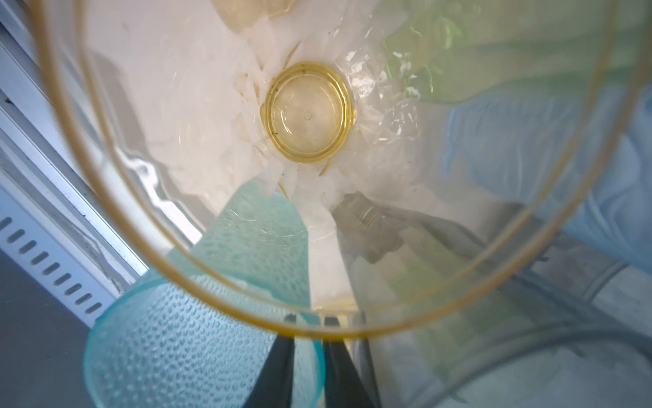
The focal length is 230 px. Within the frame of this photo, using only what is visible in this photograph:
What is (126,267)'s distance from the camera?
0.193 metres

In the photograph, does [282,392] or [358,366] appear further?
[358,366]

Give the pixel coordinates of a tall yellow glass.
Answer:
[307, 113]

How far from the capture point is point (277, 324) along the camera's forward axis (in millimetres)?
117

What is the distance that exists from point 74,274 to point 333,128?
9.52 inches

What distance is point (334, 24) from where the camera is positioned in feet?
0.479

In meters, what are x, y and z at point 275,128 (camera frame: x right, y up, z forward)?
(-0.026, 0.051, 0.165)

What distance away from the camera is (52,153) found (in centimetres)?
16.5

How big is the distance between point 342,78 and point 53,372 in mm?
360

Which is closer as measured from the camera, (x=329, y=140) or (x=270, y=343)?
(x=270, y=343)

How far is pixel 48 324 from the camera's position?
0.669ft

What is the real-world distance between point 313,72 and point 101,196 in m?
0.181

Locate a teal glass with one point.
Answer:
[176,353]

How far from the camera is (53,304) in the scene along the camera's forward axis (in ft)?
0.651

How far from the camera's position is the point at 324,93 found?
6.26 inches

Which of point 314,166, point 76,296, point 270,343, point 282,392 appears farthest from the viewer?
point 76,296

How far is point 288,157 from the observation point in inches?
6.76

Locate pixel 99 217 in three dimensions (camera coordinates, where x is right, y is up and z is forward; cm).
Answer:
(-16.7, -0.9, 18.0)

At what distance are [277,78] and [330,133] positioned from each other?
50 millimetres
